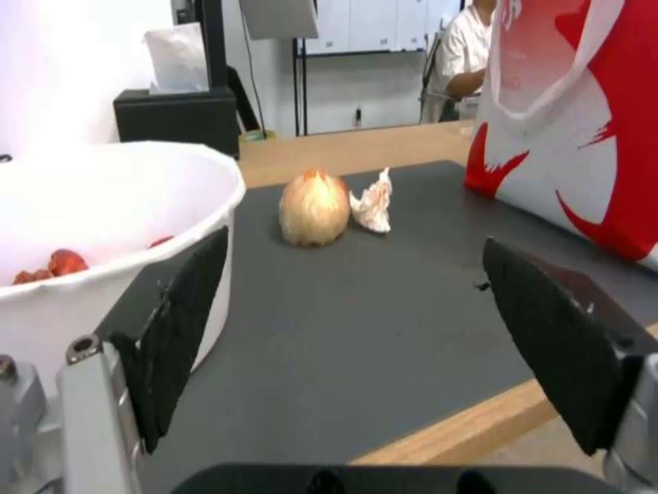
From the viewpoint of this photo, the spot at (429, 414) is 22.1 cm away.
From the viewpoint of this photo, the spot at (399, 292) is 32.0 cm away.
From the viewpoint of this photo, the spot at (35, 105) is 60.0 cm away.
From the viewpoint of this photo, the spot at (210, 429) is 21.2 cm away.
